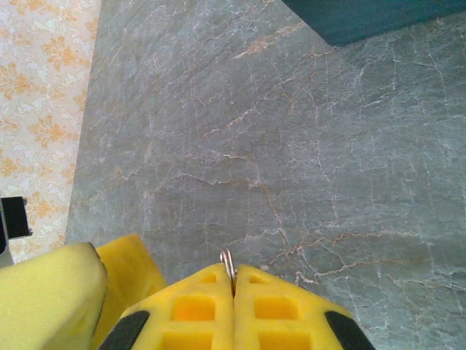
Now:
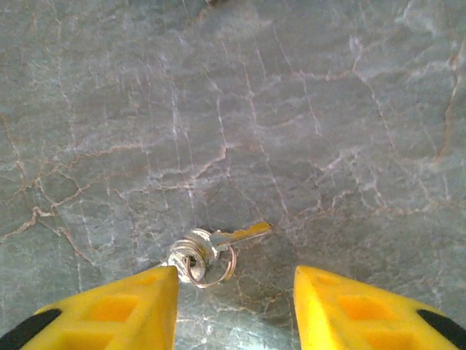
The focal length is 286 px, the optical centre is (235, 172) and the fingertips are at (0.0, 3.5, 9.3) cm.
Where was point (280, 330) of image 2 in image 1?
out of view
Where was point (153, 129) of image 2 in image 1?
[437, 221]
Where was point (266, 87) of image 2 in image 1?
out of view
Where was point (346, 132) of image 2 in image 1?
out of view
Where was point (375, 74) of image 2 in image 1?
out of view
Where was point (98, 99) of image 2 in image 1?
[363, 182]
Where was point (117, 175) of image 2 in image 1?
[390, 261]
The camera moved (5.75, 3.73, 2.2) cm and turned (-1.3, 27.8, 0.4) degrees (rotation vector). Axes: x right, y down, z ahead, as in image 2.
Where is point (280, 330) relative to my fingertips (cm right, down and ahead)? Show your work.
Same point in image 1: out of view, so can't triangulate
Depth by eye ≈ 10.6 cm
Right of the camera = (x − centre x) × depth ÷ focal length = (280 − 235) × 10.6 ÷ 286 = 1.7 cm
Down from the camera = (y − centre y) × depth ÷ focal length = (330 − 172) × 10.6 ÷ 286 = 5.9 cm
Offset = (right, down, depth) − fingertips = (1.7, 5.9, 10.6) − (0.0, 3.5, 9.3) = (1.7, 2.4, 1.3) cm
Would the fingertips close on that exact spot? no
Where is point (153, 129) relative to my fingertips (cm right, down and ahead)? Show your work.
Same point in image 1: (437, 221)
Lens distortion: small
Without the rotation = (437, 221) rotated by (1.3, -27.8, -0.4) degrees = (272, 205)
Disparity in x = 272 − 153 = 119 px
Pixels from centre = 272 − 235 = 37 px
Depth = (focal length × move right − pixels from centre × move ahead) ÷ disparity = (286 × 5.75 − 37 × 2.2) ÷ 119 = (1644.5 − 81.4) ÷ 119 = 1563.1 ÷ 119 = 13.1 cm
Right of the camera = (x − centre x) × depth ÷ focal length = (153 − 235) × 13.1 ÷ 286 = -3.8 cm
Down from the camera = (y − centre y) × depth ÷ focal length = (129 − 172) × 13.1 ÷ 286 = -2.0 cm
Offset = (right, down, depth) − fingertips = (-3.8, -2.0, 13.1) − (0.0, 3.5, 9.3) = (-3.8, -5.5, 3.8) cm
Would the fingertips close on that exact spot? no
